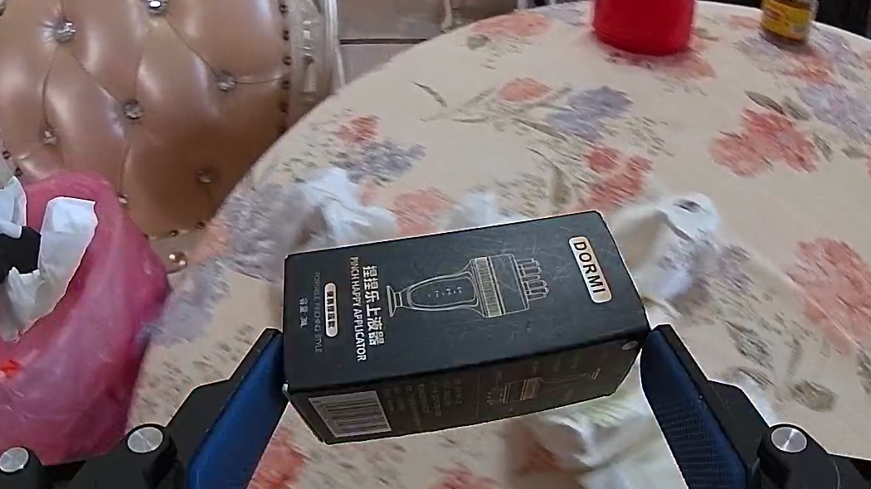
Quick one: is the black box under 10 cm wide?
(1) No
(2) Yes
2
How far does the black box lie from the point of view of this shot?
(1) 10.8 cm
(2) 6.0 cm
1
